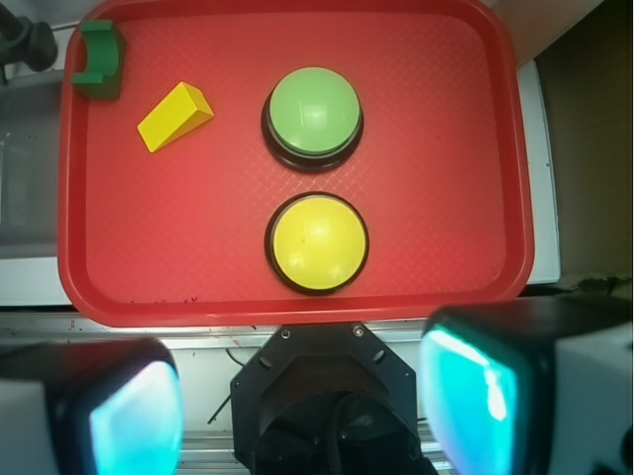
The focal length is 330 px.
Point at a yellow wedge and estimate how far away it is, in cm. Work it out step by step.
Pixel: (176, 117)
Edge pixels: (139, 133), (203, 96)
Size in pixels = sqrt((203 - 139)**2 + (133 - 96)**2) = 74 px
Physical size ~ 6.7 cm
Distance = focal length * physical size / size in pixels = 330 * 6.7 / 74 = 29.9 cm
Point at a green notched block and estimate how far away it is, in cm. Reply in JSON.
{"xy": [100, 61], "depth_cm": 28.3}
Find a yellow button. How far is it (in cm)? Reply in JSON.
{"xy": [318, 243], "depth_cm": 25.1}
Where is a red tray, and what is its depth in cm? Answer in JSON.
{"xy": [296, 296], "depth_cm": 28.6}
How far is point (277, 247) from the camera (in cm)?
25.5
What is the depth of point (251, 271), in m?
0.286
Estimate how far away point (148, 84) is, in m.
0.291
